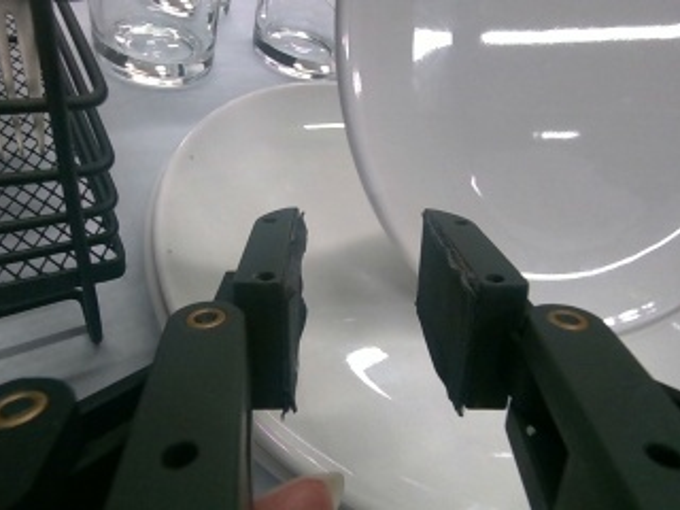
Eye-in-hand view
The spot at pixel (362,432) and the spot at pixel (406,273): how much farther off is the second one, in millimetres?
Just about 48 millimetres.
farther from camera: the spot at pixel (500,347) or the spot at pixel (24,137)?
It would be the spot at pixel (24,137).
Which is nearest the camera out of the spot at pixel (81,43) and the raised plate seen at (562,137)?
I'd say the spot at pixel (81,43).
